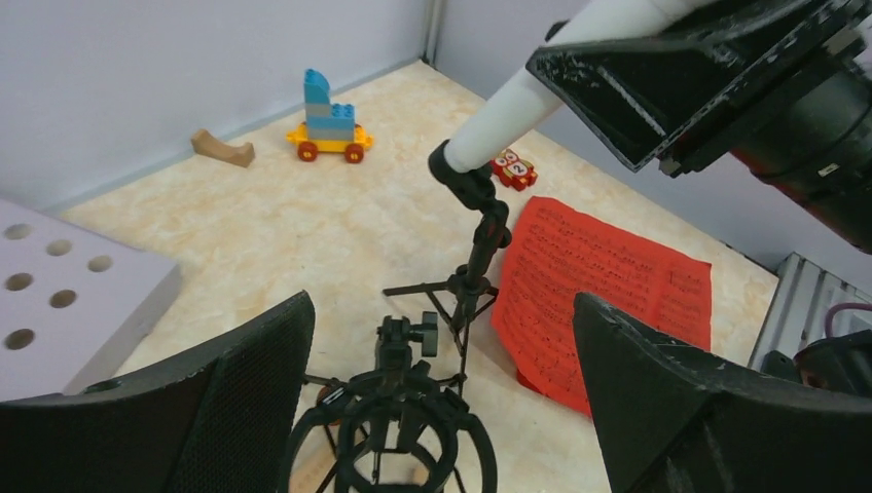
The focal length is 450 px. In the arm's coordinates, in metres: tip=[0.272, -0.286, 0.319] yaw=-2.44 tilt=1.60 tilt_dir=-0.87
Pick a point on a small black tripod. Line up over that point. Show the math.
Small black tripod: at (467, 285)
Going straight down, the gripper lands at: (417, 404)
Error right in the image ≈ 0.049 m
Error up in the image ≈ 0.155 m
Image right, in the arm's axes = (cos(yaw), sin(yaw)) = (cos(-2.44), sin(-2.44)) = (-0.764, -0.645)
Image up, in the arm's axes = (-sin(yaw), cos(yaw)) = (0.645, -0.764)
Move = error right × image right + error up × image up = 0.049 × (-0.764, -0.645) + 0.155 × (0.645, -0.764) = (0.063, -0.150) m
New position = tip + move = (0.272, -0.286) + (0.063, -0.150) = (0.335, -0.436) m
Length of the move = √(0.063² + (-0.150)²) = 0.163 m
Already lined up (within 0.02 m)? 0.163 ≥ 0.02, so no
